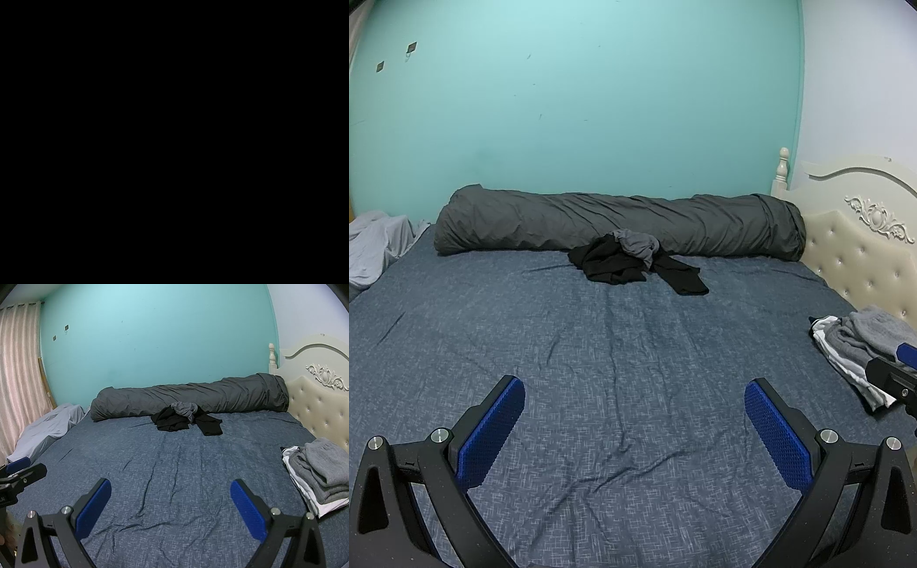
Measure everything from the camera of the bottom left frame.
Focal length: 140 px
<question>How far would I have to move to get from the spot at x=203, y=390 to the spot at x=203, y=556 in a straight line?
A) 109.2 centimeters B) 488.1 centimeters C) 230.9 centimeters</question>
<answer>A)</answer>
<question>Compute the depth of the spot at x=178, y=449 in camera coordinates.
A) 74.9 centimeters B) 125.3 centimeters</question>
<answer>A)</answer>
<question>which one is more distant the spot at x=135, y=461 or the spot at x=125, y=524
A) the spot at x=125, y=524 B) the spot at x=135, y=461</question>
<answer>B)</answer>
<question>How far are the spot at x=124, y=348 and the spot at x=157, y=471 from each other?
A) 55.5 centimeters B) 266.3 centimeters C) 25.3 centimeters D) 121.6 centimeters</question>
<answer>D)</answer>
